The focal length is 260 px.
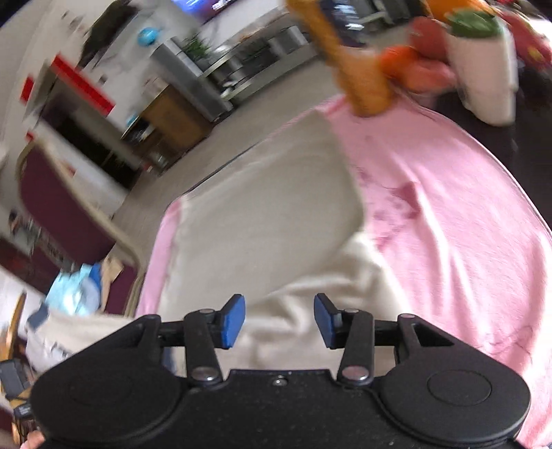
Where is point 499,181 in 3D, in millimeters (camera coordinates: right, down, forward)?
(255, -67, 214)

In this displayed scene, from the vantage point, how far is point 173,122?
198.4 cm

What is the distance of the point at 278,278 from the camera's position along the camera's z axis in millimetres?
321

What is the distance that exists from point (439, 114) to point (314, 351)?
0.370 m

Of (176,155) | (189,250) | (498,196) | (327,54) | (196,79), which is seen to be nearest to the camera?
(498,196)

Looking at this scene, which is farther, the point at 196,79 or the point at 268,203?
the point at 196,79

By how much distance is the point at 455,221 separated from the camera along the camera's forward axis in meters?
0.229

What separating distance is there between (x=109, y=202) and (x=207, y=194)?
3411 millimetres

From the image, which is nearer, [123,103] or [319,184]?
[319,184]

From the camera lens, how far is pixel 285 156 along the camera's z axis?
46.0 cm

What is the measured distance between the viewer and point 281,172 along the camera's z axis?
1.434 ft

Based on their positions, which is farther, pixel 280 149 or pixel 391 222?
pixel 280 149

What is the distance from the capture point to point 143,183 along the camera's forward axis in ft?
8.254

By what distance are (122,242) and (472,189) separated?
73.6 centimetres

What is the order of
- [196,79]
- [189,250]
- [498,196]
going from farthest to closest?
1. [196,79]
2. [189,250]
3. [498,196]

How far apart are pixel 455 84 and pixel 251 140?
136.0 cm

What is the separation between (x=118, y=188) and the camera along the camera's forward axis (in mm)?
2954

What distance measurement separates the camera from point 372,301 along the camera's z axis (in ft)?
0.785

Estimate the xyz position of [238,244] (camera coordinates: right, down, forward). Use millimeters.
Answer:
(-67, 9, 398)

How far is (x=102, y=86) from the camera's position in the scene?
1.833 meters

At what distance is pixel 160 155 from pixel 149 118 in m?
0.433

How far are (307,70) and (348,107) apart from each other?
1703 mm

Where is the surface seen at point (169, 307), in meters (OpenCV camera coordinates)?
(-0.199, 0.122, 0.414)
